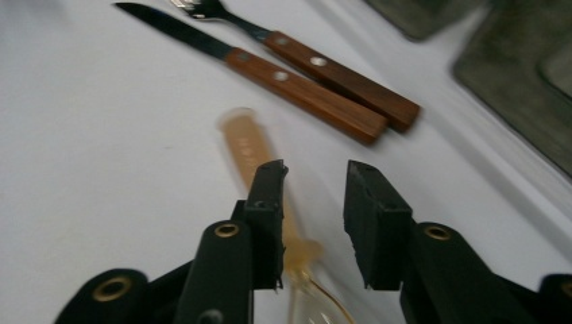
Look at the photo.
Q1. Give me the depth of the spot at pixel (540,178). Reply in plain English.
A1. Roughly 138 mm.

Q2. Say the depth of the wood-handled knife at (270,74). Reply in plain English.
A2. The camera is 160 mm from the wood-handled knife at (270,74).

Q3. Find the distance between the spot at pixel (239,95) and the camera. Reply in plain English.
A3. I'd say 167 mm.

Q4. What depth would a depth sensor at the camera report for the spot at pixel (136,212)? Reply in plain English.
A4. I'd say 144 mm.

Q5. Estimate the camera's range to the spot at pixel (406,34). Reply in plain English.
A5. Its depth is about 174 mm.

